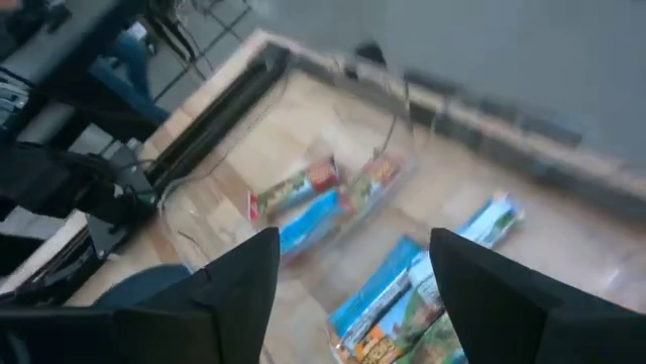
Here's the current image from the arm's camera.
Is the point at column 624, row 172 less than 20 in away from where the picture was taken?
Yes

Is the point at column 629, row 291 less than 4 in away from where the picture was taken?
No

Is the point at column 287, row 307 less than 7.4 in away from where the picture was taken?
No

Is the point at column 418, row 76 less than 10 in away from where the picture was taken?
No

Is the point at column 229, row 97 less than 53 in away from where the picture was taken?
Yes

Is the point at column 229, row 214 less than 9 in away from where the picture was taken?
No

